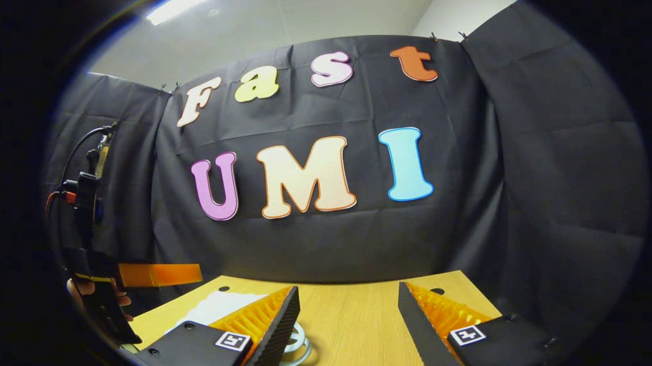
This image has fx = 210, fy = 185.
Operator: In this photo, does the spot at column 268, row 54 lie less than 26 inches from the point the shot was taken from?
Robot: no
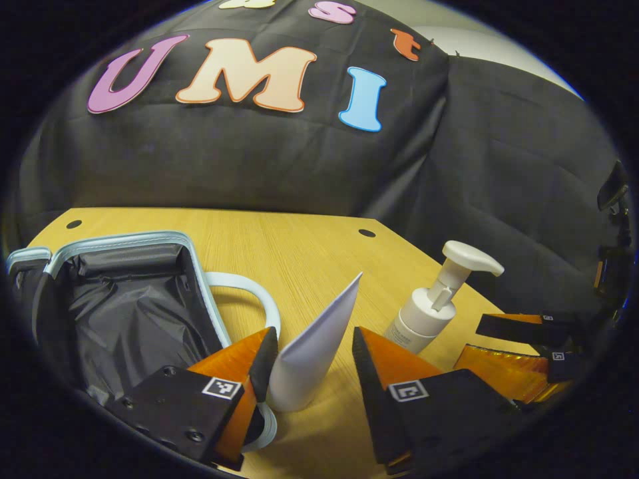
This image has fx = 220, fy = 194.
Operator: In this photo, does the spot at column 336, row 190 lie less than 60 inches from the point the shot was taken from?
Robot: yes
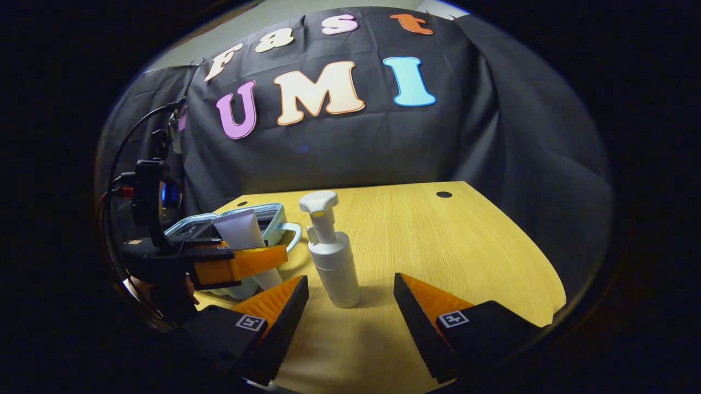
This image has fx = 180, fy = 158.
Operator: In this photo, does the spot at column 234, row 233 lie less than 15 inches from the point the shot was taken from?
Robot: yes
